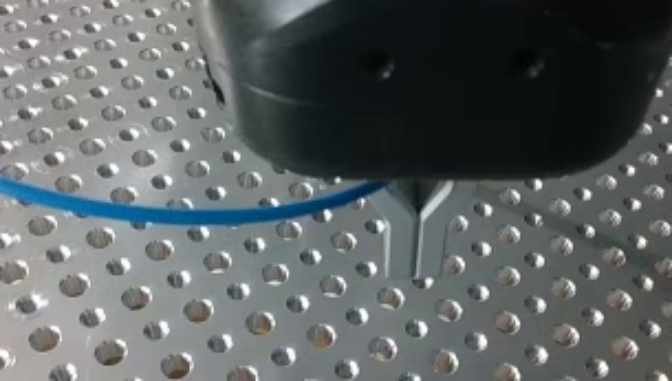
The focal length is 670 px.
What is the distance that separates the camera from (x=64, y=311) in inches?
8.11

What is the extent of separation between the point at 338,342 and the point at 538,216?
0.316 ft

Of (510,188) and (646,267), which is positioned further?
(510,188)

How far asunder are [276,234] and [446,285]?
0.061m

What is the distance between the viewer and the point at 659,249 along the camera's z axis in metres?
0.246

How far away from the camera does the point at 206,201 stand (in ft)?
0.791

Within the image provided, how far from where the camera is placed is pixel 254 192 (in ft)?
0.807

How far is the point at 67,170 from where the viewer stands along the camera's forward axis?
0.244m

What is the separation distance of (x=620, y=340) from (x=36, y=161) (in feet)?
0.695

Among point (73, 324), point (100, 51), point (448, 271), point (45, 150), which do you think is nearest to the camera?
point (73, 324)

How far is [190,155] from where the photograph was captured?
0.256 m

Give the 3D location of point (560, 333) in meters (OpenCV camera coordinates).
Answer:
(0.074, 0.047, 0.217)

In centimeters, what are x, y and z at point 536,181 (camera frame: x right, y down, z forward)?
(8.0, -0.4, 26.3)

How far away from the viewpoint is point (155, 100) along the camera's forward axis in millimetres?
274

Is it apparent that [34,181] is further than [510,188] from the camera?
No

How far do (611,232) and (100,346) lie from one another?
0.183m

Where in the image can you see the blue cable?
(109, 208)

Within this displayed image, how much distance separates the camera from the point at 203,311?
212 millimetres
